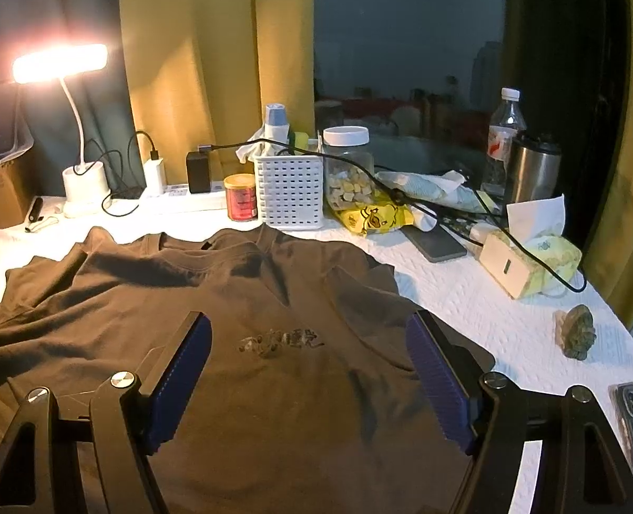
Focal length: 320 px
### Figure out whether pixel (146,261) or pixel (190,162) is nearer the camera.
Pixel (146,261).

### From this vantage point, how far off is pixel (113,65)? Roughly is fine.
40cm.

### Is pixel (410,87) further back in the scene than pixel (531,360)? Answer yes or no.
Yes.

